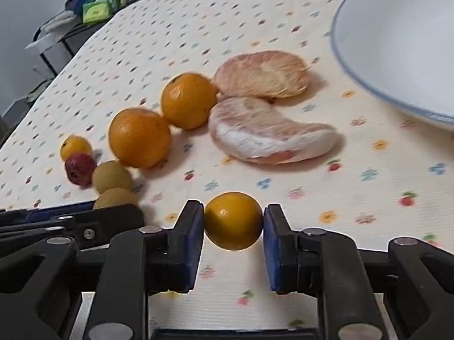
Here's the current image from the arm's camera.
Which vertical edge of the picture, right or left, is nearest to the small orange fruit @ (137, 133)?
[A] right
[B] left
B
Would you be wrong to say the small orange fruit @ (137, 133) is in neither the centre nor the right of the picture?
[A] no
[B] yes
A
